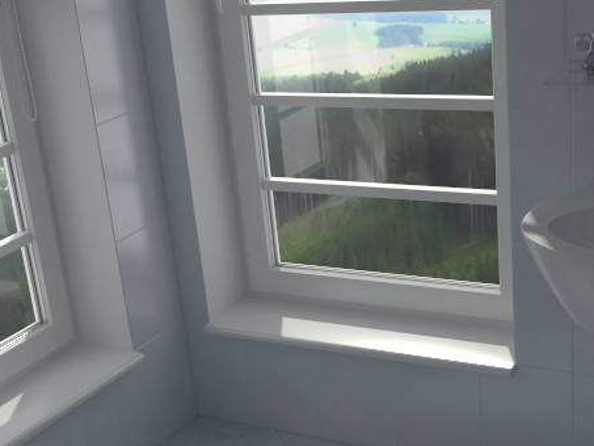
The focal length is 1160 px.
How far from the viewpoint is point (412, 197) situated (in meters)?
3.25

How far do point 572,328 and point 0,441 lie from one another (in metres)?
1.46

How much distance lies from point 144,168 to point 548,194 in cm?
116

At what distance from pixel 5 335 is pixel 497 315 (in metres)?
1.36

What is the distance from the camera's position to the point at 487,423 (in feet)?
10.2

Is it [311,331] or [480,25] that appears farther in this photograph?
[311,331]

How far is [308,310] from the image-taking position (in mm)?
3511

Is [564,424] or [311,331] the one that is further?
[311,331]

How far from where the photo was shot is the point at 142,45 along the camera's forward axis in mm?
3296

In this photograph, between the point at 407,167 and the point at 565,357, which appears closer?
the point at 565,357

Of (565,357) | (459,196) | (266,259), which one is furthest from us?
(266,259)

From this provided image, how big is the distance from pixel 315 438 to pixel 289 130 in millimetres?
910

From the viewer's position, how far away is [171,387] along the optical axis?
3.52 metres

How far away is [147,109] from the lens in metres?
3.33

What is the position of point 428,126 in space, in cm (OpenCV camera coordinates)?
(35, -26, 317)

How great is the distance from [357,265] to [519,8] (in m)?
0.99

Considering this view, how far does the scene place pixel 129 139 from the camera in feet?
10.7

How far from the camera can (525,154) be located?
111 inches

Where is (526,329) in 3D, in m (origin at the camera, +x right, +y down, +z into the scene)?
(0.58, 0.27, 2.97)

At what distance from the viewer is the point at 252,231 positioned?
3556 mm

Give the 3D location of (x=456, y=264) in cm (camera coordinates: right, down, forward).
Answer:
(44, 12, 325)

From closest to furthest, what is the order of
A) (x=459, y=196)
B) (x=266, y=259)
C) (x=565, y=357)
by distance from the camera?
(x=565, y=357), (x=459, y=196), (x=266, y=259)

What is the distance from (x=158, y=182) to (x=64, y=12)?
1.89ft
